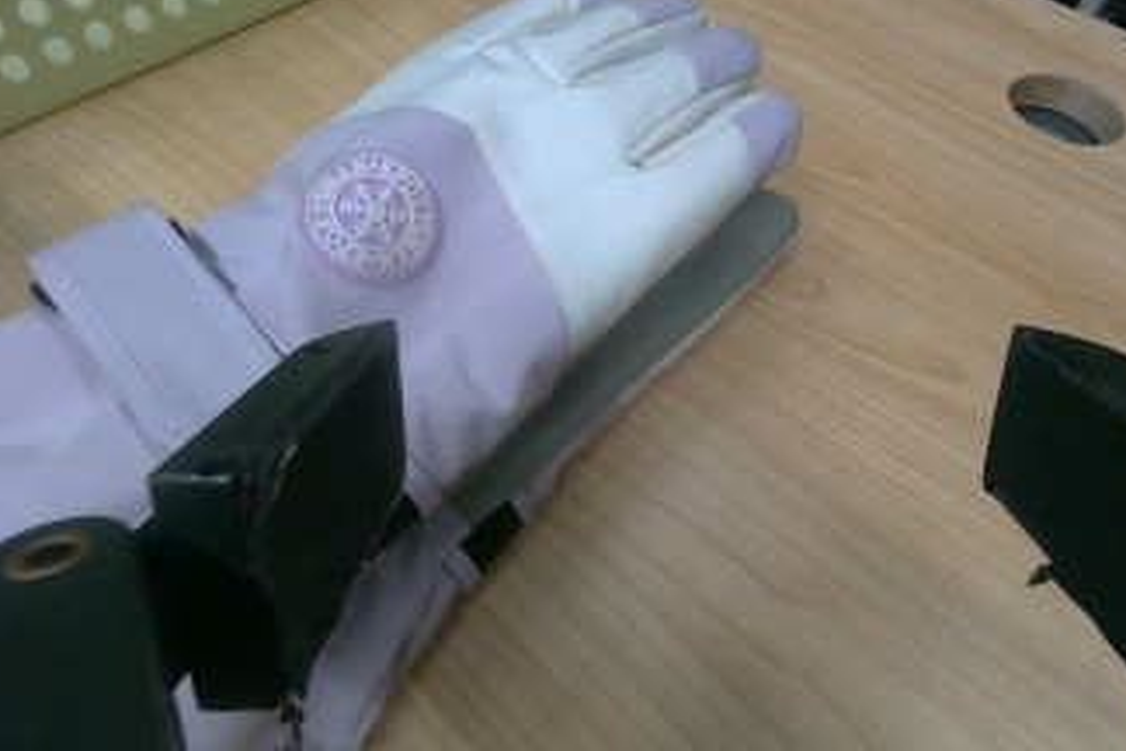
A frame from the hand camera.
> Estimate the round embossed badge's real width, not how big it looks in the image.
~1.1 inches
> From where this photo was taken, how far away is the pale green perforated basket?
~10.2 inches
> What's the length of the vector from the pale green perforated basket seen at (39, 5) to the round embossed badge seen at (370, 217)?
~7.7 inches
